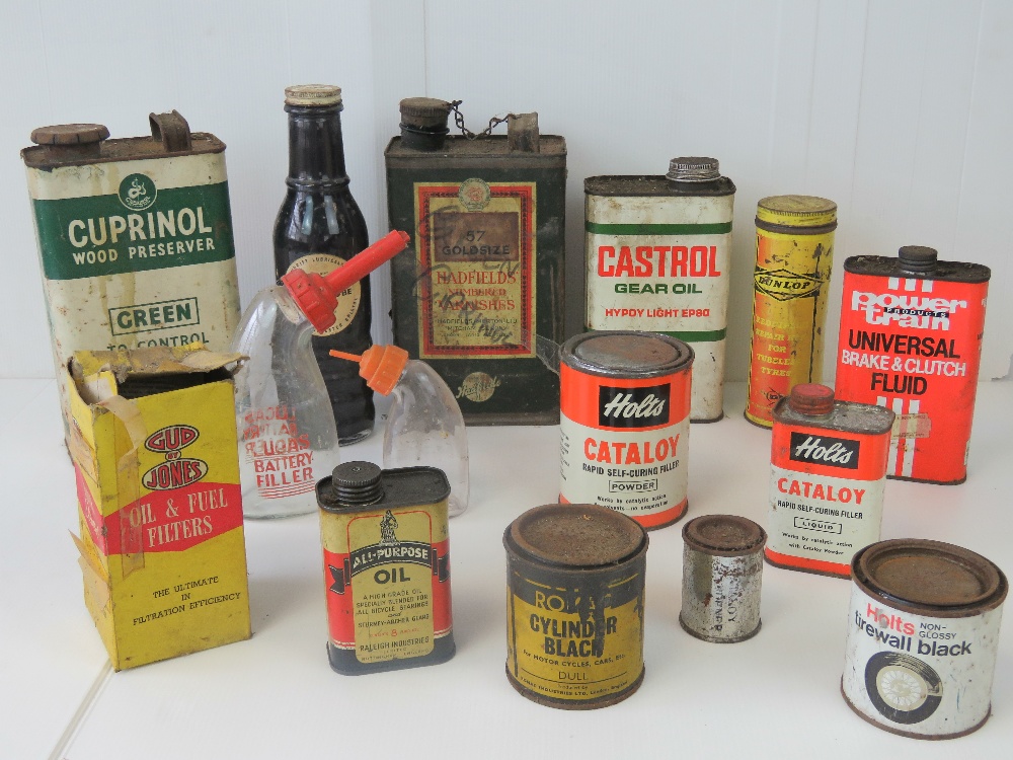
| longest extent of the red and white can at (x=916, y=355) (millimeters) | 146 |
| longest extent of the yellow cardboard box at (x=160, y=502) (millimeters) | 163 |
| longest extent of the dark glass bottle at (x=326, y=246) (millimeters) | 231 |
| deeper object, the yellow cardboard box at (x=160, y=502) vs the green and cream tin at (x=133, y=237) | green and cream tin |
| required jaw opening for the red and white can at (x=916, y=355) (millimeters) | 90 |
